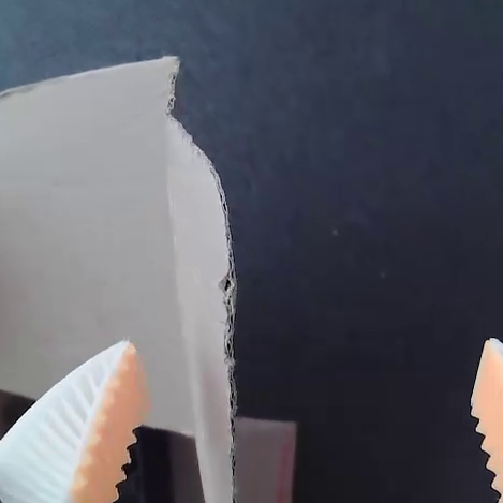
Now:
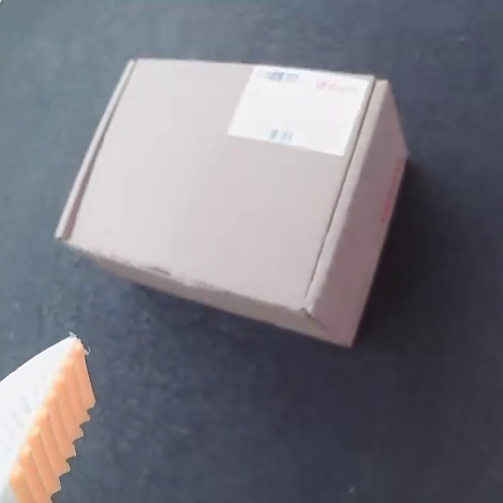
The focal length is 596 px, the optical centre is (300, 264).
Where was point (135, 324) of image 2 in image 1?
out of view
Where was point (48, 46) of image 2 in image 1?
out of view
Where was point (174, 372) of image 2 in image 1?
out of view
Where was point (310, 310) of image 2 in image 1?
out of view
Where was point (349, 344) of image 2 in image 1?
out of view
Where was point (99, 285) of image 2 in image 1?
out of view
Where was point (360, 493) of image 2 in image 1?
out of view
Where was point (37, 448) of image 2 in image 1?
on the gripper
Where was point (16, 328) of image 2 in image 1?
out of view
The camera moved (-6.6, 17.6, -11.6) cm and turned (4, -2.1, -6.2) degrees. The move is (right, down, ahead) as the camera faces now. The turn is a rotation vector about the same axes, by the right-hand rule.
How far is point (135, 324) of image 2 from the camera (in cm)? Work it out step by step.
Match in image 1: out of view, so can't triangulate
Depth by eye ~ 40.6 cm
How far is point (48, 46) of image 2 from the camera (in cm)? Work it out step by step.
Match in image 1: out of view, so can't triangulate
Depth by eye ~ 54.5 cm
